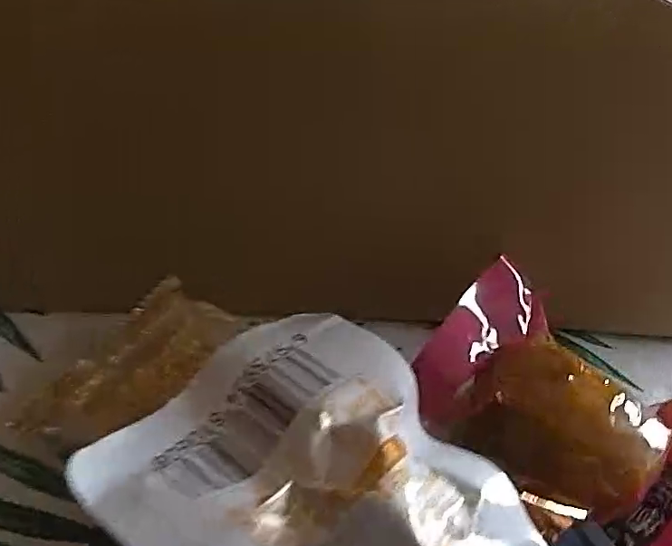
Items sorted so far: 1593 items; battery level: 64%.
Q1. How much farther into the scene does point [386, 39] lie than point [327, 456]? Answer in a sentence.
A1. It's 0.9 inches farther away.

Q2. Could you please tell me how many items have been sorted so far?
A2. So far, 1593 items have been sorted.

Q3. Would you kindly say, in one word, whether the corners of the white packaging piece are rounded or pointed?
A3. Rounded

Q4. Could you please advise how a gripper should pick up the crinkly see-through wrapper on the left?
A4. Please pinch it gently by a raised fold, since the thin material looks light and easily crumpled.

Q5. From the viewpoint of this shot, is the pink packet at [537, 390] under 8 inches away?
A5. Yes.

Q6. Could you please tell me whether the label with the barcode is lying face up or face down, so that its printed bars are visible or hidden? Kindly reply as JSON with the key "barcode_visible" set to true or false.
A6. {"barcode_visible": true}

